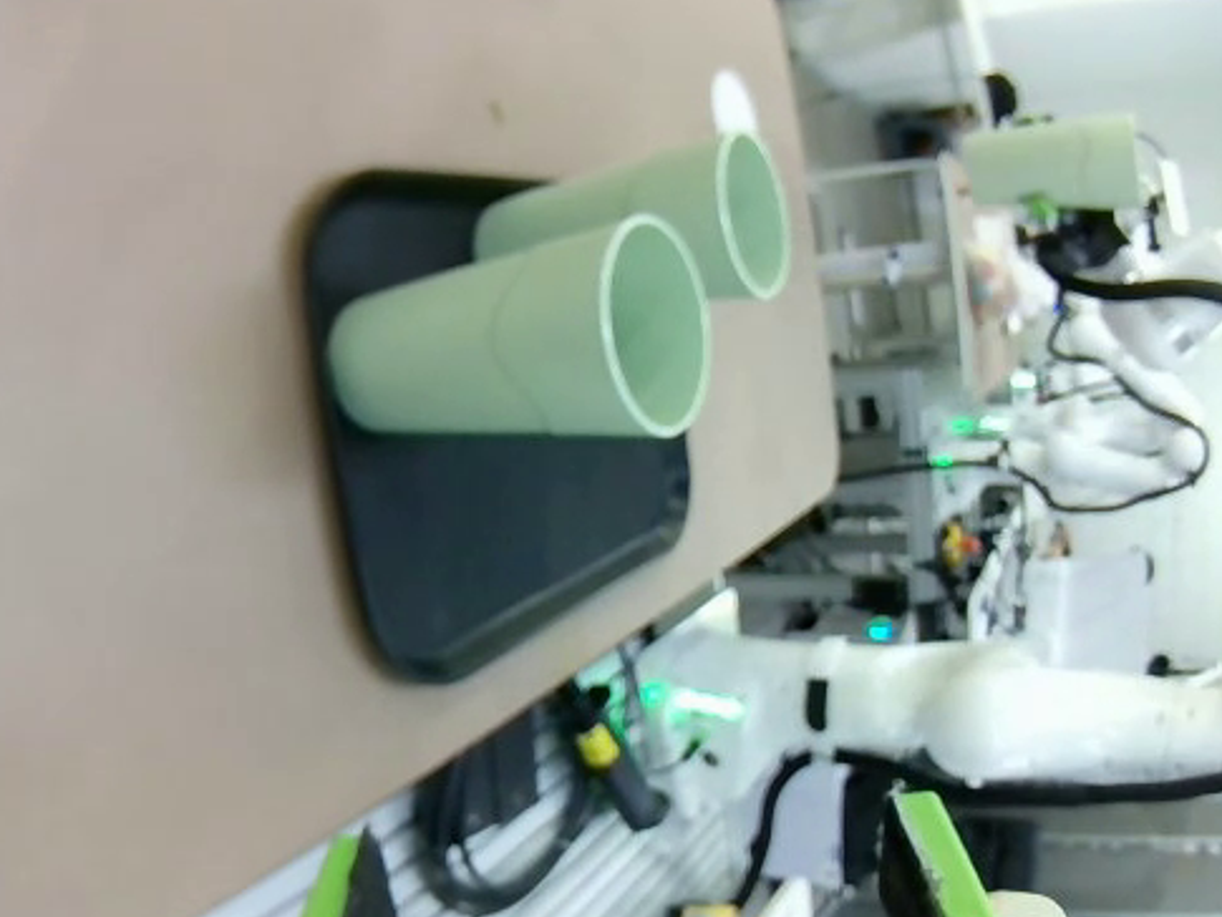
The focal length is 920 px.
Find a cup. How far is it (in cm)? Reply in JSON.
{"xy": [716, 190], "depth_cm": 40.2}
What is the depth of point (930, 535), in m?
2.115
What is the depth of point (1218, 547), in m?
3.499
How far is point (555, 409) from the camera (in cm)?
35.2
